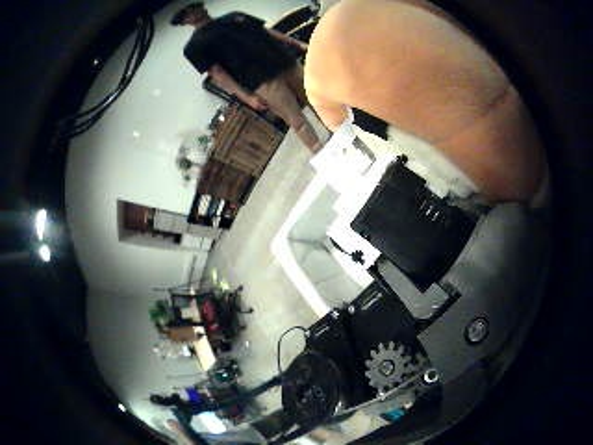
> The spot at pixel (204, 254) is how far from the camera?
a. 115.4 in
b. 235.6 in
a
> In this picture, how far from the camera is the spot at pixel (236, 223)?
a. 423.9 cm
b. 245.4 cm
b
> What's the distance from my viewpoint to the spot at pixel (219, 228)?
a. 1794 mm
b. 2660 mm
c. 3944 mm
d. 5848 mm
b
